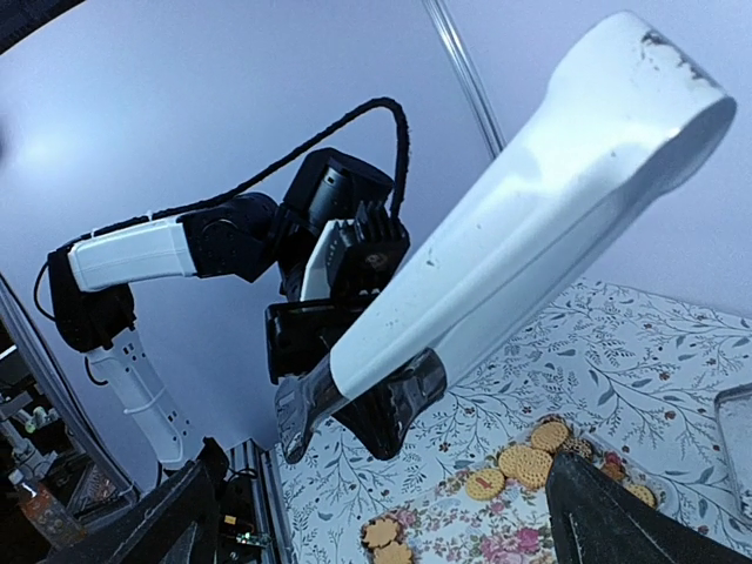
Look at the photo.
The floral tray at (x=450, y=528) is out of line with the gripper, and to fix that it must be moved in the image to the left.
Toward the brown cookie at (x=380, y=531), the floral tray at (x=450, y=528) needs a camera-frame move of 7.9cm to the left, 1.5cm down and 1.8cm forward.
